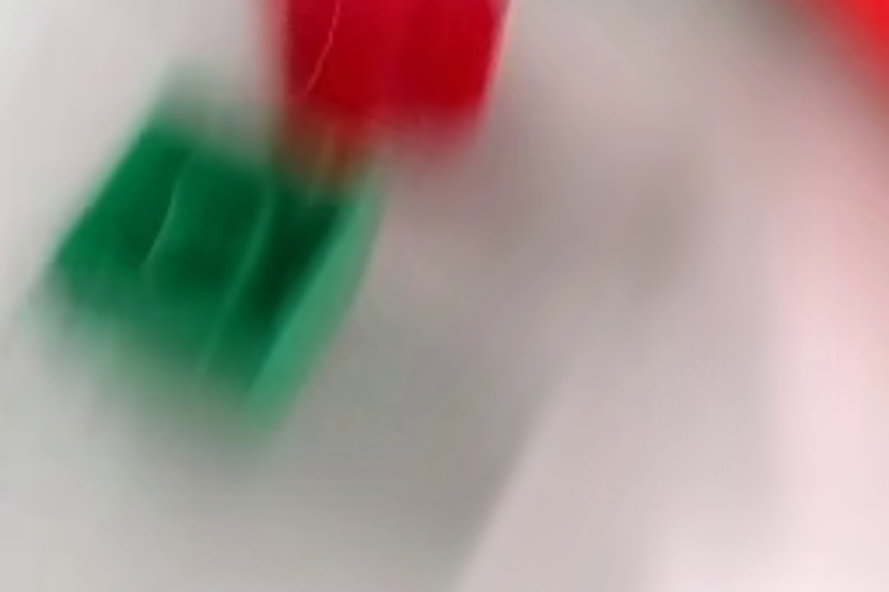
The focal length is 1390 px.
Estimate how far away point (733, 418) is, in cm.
19.4
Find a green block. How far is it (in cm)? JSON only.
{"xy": [222, 260], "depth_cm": 16.7}
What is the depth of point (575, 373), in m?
0.196
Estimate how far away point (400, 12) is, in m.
0.178
